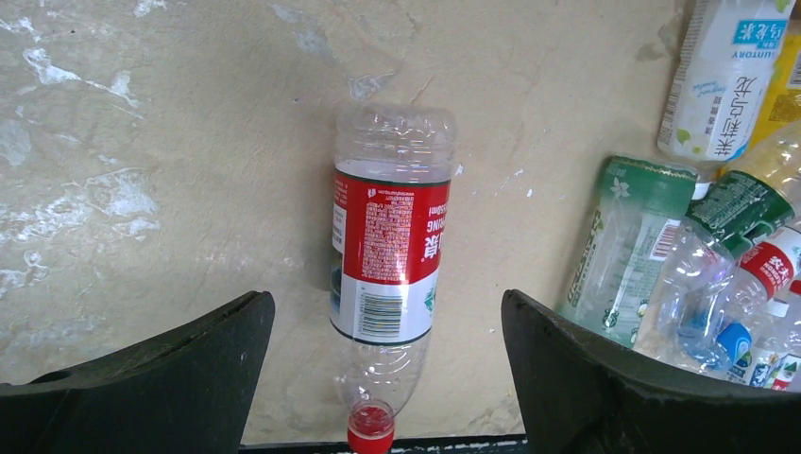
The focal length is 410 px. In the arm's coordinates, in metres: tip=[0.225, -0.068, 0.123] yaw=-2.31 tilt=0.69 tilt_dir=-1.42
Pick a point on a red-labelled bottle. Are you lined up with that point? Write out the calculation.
Red-labelled bottle: at (389, 255)
Spot straight below the gripper: (305, 217)
Gap right in the picture ~ 0.026 m
Gap up in the picture ~ -0.008 m
Picture right, in the arm's axes = (cos(yaw), sin(yaw)) = (cos(-2.31), sin(-2.31)) = (-0.674, -0.739)
Picture up, in the arm's axes = (-sin(yaw), cos(yaw)) = (0.739, -0.674)
Move = gap right * picture right + gap up * picture up = 0.026 * (-0.674, -0.739) + (-0.008) * (0.739, -0.674) = (-0.023, -0.014) m
Target = tip + move = (0.225, -0.068) + (-0.023, -0.014) = (0.202, -0.082) m
Distance to move = sqrt((-0.023)**2 + (-0.014)**2) = 0.027 m
Lined up (within 0.02 m)? 0.027 >= 0.02, so no
